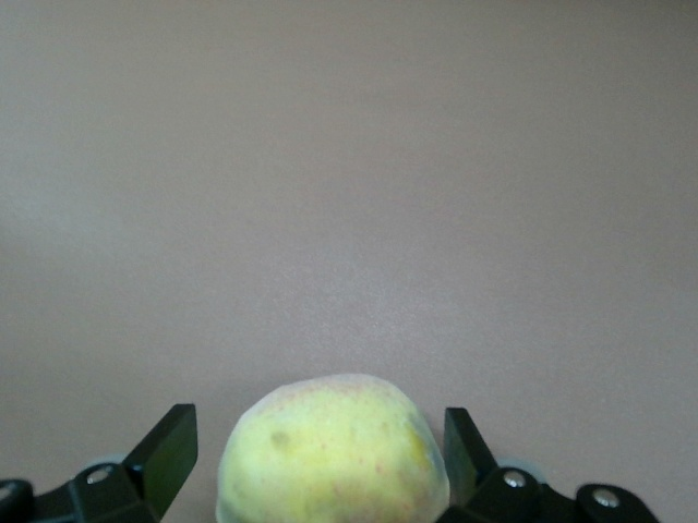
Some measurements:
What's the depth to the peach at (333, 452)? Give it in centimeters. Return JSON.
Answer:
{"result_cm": 14.0}
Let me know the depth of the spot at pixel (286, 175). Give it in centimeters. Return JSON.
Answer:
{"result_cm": 24.8}
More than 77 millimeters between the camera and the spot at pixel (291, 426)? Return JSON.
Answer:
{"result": true}
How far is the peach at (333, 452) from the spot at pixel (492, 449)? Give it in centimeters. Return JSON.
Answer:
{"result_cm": 8.3}
